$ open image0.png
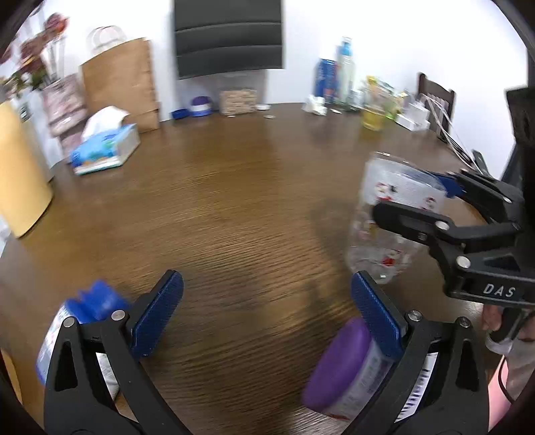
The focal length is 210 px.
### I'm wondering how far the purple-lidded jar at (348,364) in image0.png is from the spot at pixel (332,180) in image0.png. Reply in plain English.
The direct distance between the spot at pixel (332,180) in image0.png and the purple-lidded jar at (348,364) in image0.png works out to 9.6 in.

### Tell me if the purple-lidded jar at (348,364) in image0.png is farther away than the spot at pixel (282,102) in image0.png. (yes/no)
No.

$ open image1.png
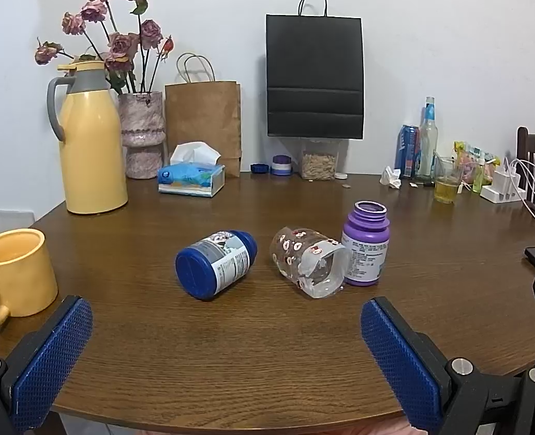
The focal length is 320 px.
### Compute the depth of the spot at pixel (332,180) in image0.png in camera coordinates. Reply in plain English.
Judging by eye, the spot at pixel (332,180) in image0.png is 11.0 in from the camera.

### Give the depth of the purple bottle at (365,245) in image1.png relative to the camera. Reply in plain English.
The picture puts the purple bottle at (365,245) in image1.png at a depth of 15.0 in.

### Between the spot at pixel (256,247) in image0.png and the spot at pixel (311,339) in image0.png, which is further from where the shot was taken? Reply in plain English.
For the spot at pixel (311,339) in image0.png versus the spot at pixel (256,247) in image0.png, the deeper object is the spot at pixel (256,247) in image0.png.

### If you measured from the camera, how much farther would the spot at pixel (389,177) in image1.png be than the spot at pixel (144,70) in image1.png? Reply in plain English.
The depth gap between the spot at pixel (144,70) in image1.png and the farther spot at pixel (389,177) in image1.png is 5.4 in.

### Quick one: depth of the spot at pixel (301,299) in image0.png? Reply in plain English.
The spot at pixel (301,299) in image0.png lies at roughly 6.2 in from the camera.

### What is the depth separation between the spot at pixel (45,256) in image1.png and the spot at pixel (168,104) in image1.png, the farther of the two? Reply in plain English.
Compared with the spot at pixel (45,256) in image1.png, the spot at pixel (168,104) in image1.png is farther from the lens by 20.4 in.

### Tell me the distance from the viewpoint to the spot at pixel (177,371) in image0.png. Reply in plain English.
From the lens, the spot at pixel (177,371) in image0.png is about 4.2 in away.

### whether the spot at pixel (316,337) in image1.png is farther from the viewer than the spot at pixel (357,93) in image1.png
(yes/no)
No.

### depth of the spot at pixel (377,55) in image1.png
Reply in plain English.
From the lens, the spot at pixel (377,55) in image1.png is about 33.2 in away.

